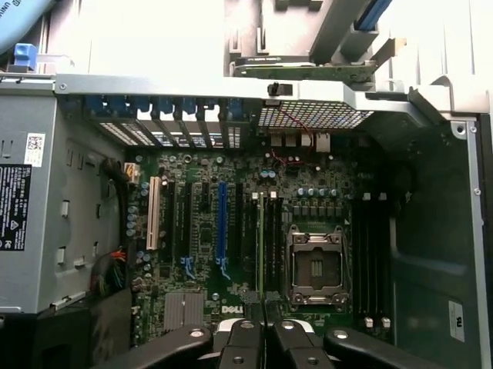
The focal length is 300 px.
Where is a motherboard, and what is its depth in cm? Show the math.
Location: (226, 224)
Edge pixels: (129, 247), (352, 234)
Apparent span = √((352 − 129)² + (247 − 234)²) = 223 px
Actual span ≈ 26.6 cm
Depth = focal length × actual span ÷ apparent span = 300 × 26.6 ÷ 223 = 35.8 cm
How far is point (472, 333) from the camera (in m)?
0.236
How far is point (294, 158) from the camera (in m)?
0.378
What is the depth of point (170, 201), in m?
0.364
